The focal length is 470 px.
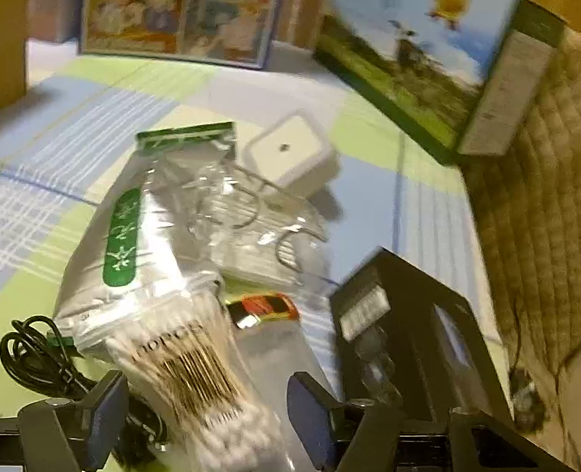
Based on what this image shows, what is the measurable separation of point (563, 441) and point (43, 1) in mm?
1005

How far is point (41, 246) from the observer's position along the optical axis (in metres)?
0.25

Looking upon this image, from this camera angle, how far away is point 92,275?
0.720ft

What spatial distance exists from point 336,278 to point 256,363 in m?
0.11

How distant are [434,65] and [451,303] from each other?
0.32 m

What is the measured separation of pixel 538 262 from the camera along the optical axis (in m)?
0.70

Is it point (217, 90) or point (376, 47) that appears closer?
point (217, 90)

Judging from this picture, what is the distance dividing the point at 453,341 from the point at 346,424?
0.13m

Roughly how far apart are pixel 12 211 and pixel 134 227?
4.14 inches

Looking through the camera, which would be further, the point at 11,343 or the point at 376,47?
the point at 376,47

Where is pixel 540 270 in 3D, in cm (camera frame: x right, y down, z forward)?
(42.5, 4.9, 70.4)

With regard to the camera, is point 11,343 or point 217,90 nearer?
point 11,343

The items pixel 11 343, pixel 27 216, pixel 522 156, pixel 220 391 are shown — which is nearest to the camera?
pixel 220 391

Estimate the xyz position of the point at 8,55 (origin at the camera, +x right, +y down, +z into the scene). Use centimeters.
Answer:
(-23.8, -16.5, 33.2)

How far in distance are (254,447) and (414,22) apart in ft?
1.53

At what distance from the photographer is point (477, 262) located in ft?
1.20

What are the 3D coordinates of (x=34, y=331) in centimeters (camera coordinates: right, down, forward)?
(-12.1, 4.5, 19.5)

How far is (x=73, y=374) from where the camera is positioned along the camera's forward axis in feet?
0.60

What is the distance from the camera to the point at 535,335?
767mm

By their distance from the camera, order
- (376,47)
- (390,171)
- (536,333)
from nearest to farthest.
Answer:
(390,171)
(376,47)
(536,333)

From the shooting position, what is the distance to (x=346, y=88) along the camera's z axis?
0.57 meters

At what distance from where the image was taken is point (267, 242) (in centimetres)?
27.8

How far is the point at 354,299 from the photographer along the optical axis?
0.23 m
